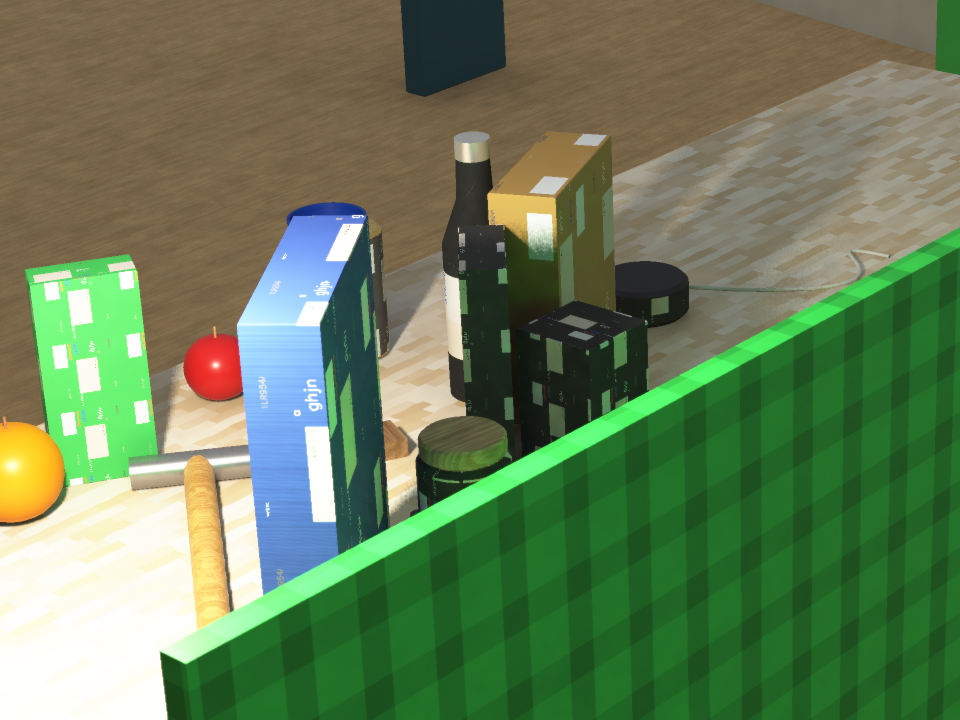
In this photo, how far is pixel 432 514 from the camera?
4.355ft

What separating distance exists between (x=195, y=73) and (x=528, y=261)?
12.598 feet

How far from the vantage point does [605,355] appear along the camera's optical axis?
1.93 meters

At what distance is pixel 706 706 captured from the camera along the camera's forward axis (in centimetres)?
155.1

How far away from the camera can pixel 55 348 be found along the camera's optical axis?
196.3cm

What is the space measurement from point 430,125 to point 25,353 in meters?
1.33

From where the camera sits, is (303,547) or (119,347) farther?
(119,347)

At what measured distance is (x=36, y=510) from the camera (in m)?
1.94

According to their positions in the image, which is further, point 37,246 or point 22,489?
point 37,246

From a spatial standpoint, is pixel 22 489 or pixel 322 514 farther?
pixel 22 489

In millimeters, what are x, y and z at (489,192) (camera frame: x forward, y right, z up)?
(2001, 8, 136)

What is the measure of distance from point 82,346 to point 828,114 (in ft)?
3.63

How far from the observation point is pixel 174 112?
5.48 metres

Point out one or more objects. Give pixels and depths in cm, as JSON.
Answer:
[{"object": "hammer", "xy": [199, 513], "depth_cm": 190.2}]

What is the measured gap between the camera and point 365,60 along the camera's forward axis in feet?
18.93

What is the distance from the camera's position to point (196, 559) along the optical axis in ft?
6.04

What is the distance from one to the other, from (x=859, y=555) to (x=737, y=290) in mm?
702

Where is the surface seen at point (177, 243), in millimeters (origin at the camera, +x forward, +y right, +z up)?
(4740, -581, 224)
